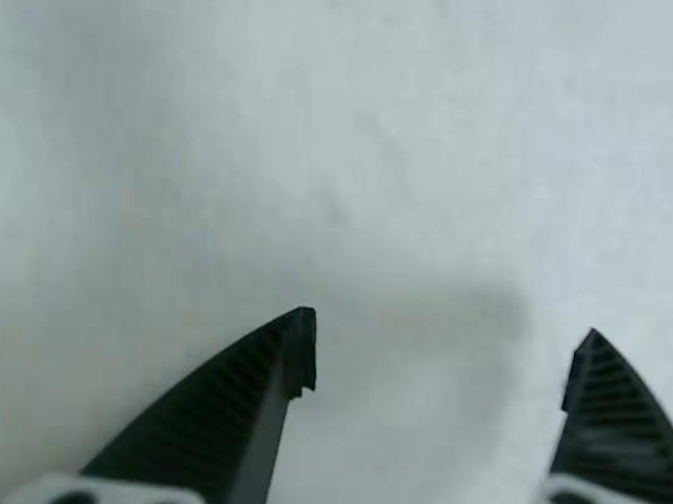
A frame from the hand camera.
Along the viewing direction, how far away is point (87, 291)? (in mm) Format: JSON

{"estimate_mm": 140}

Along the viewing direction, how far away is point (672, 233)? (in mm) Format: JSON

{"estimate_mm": 133}

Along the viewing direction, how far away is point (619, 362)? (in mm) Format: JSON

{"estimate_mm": 108}

